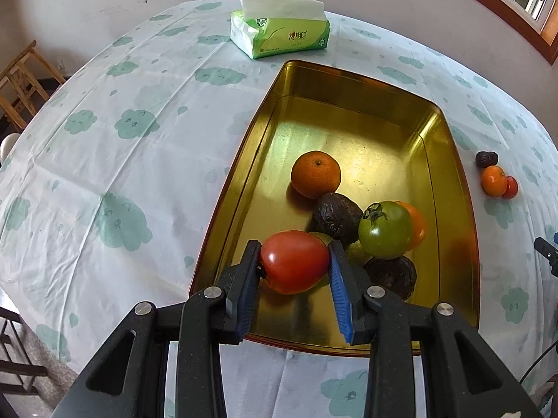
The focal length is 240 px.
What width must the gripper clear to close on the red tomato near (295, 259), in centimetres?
around 3.1 centimetres
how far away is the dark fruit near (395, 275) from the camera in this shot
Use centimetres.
around 13.5 centimetres
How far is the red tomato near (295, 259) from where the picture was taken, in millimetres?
around 103 millimetres
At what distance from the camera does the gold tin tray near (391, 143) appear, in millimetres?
around 240 millimetres
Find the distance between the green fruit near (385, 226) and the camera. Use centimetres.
around 12.9 centimetres
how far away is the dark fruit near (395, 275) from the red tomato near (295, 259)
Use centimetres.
around 7.7 centimetres
